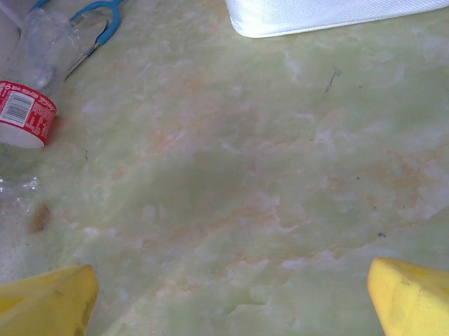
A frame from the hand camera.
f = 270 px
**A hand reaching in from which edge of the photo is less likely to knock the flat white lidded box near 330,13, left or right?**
left

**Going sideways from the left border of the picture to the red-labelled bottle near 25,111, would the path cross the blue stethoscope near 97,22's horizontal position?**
no

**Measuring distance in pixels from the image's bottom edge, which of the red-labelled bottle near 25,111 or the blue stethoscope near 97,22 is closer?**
the red-labelled bottle

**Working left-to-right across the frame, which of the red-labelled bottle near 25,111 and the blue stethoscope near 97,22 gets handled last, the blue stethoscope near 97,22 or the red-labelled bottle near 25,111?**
the blue stethoscope

